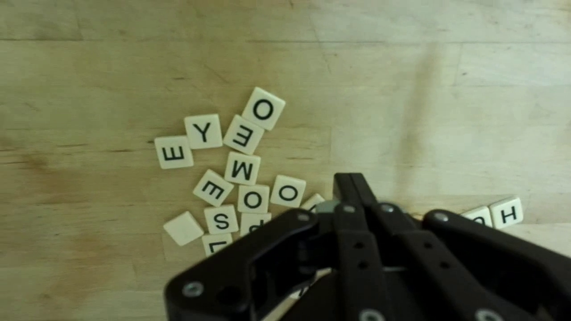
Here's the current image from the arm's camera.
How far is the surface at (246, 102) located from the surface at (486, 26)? Around 13.5 cm.
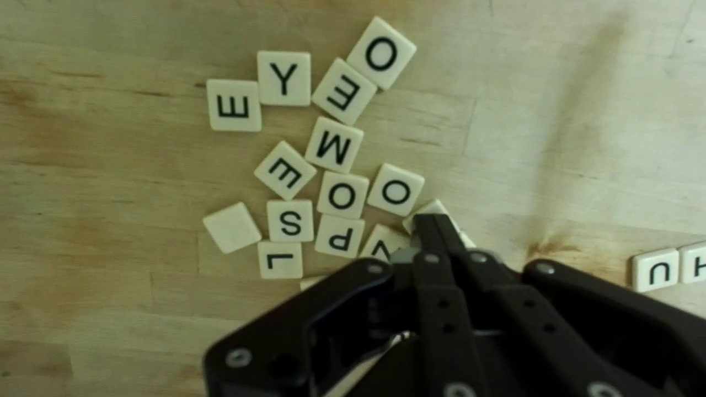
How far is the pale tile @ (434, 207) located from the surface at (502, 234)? Around 3.5 cm.
